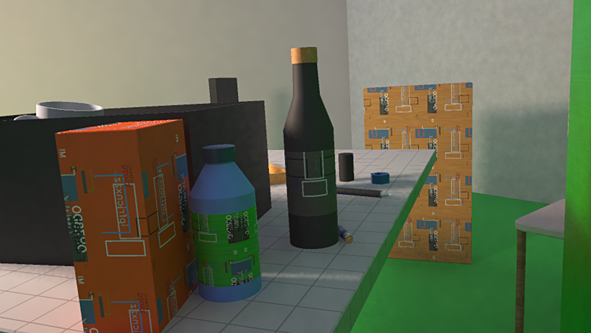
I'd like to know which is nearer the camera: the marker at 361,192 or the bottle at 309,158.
the bottle

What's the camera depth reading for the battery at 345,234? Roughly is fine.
approx. 56cm

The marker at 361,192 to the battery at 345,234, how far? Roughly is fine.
approx. 23cm

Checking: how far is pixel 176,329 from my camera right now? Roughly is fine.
approx. 38cm

